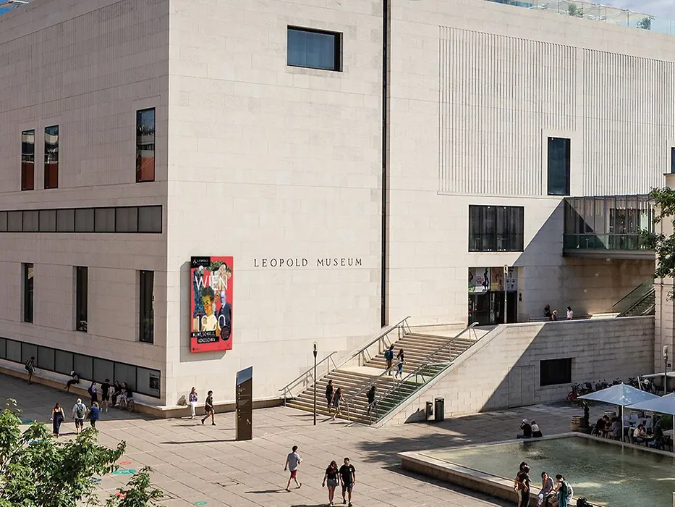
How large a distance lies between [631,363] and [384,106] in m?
16.1

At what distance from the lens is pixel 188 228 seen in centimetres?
4255

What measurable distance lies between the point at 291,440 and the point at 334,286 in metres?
9.95

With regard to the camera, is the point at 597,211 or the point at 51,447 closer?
the point at 51,447

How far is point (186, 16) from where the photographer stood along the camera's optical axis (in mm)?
42496

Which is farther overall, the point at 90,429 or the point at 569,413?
the point at 569,413

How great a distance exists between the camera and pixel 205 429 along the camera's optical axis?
4015cm

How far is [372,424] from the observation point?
4040 centimetres

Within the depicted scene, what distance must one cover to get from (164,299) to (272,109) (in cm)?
874

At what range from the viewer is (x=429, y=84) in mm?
48690

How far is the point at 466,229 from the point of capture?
1982 inches

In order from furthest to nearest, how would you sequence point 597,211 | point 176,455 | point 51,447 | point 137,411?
point 597,211 → point 137,411 → point 176,455 → point 51,447

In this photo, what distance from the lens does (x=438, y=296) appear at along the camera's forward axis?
164 feet

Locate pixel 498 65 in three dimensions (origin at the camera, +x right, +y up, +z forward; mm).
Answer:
(7442, 8699, 50718)

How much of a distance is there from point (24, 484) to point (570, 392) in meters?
36.0

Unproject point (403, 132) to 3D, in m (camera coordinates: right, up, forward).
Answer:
(2.88, 5.29, 47.98)

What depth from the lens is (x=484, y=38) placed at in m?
50.3

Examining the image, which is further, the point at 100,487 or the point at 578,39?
the point at 578,39

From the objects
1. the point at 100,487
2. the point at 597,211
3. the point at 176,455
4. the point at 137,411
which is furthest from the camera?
the point at 597,211

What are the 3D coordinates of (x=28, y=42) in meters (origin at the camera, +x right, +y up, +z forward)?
(-14.21, 9.72, 51.72)

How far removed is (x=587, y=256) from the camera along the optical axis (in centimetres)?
5271

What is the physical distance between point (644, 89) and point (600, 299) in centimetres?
1119

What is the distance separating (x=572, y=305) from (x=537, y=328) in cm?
894
